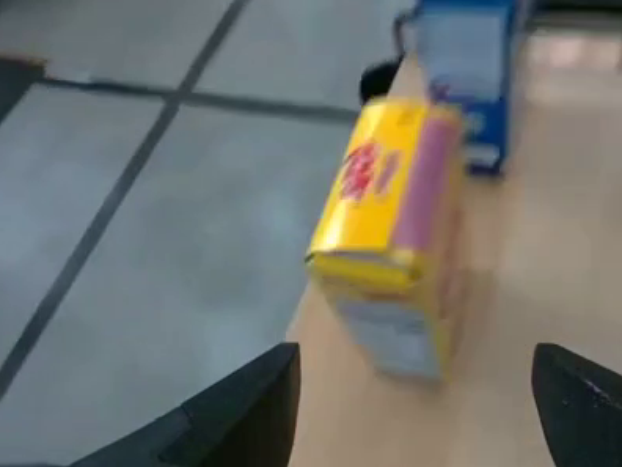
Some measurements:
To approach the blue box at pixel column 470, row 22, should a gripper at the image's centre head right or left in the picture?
right

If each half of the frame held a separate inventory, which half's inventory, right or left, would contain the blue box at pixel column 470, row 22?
right

